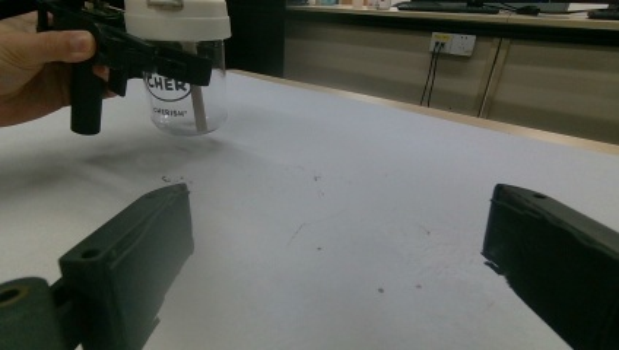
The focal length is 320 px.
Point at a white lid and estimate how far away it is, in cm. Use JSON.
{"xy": [159, 19], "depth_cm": 23.3}
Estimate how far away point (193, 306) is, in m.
0.17
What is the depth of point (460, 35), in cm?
128.5
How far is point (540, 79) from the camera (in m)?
1.22
